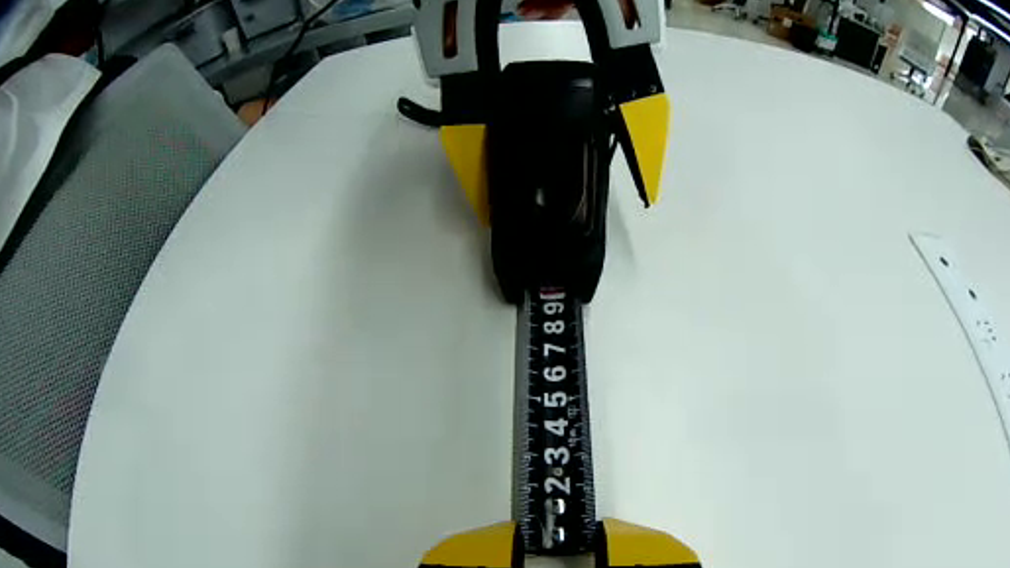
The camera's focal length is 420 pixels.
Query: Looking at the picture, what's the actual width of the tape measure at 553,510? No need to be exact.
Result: I'd estimate 2 cm.
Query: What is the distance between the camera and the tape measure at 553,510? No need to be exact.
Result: 12 cm, roughly.
